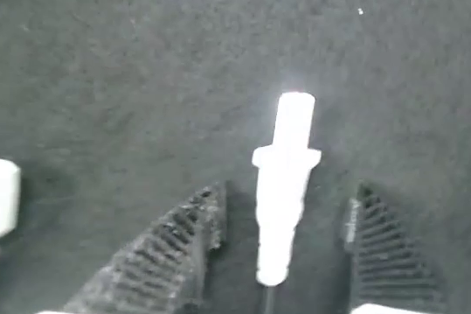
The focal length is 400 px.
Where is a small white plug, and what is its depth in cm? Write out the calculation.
Pixel: (283, 181)
Endpoints: (257, 260), (304, 93)
Span in the image = sqrt((304 - 257)**2 + (260 - 93)**2) = 173 px
True span ~ 5.3 cm
Depth = focal length * true span / span in the image = 400 * 5.3 / 173 = 12.3 cm
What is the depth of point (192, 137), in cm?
12.1
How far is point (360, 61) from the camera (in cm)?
12.5
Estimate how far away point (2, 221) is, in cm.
11.2
